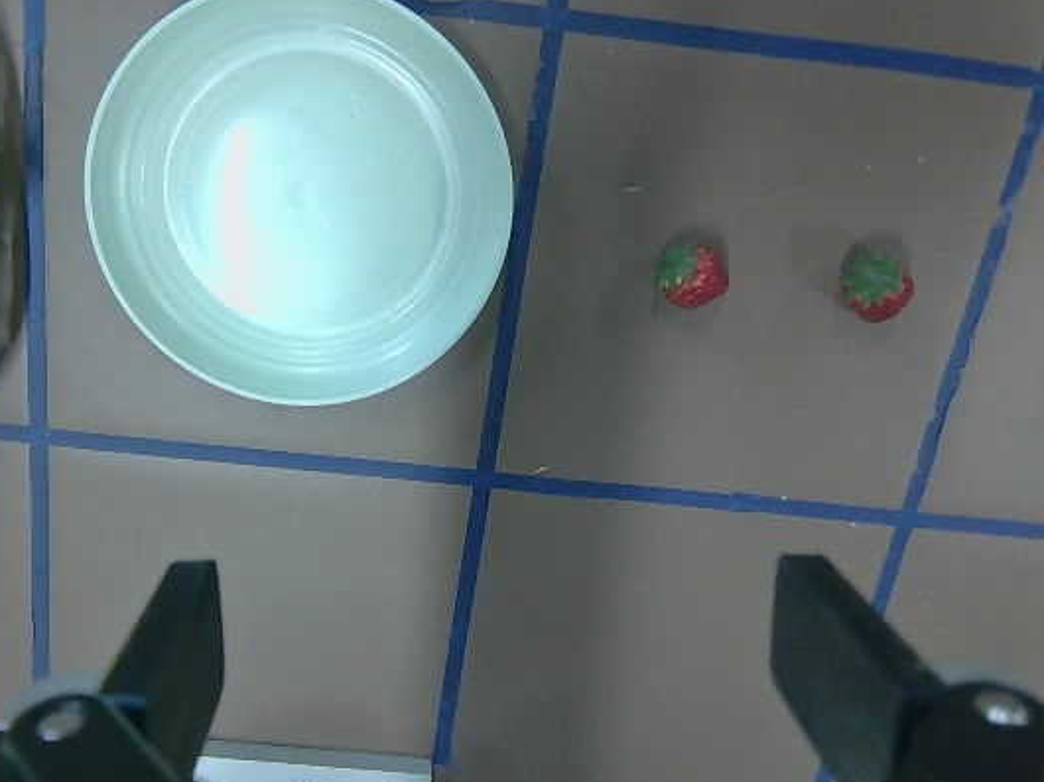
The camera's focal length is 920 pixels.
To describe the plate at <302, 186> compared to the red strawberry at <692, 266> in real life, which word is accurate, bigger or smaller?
Bigger.
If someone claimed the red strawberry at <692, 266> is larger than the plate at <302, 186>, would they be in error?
Yes.
